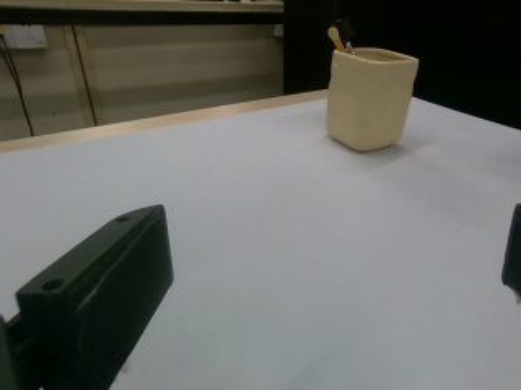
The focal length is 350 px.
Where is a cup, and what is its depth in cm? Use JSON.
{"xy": [370, 98], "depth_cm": 39.9}
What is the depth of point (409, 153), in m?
0.45
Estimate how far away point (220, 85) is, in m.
1.71
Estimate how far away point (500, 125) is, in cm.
57.6
